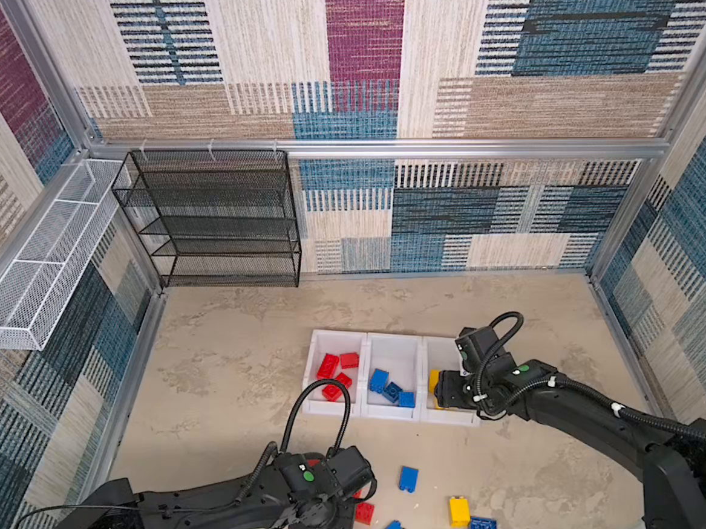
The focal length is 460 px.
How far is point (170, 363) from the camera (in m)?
1.06
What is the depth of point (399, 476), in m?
0.88
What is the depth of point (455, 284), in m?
1.21
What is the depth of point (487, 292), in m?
1.19
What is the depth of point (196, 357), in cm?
107.5
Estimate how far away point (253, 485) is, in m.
0.55
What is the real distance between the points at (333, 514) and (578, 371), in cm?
65.9
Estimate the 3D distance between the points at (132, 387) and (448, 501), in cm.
73.8
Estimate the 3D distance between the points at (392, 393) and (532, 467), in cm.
31.1
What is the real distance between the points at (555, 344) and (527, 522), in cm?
42.8
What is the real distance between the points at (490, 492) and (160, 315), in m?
0.89
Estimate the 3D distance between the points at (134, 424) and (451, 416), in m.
0.67
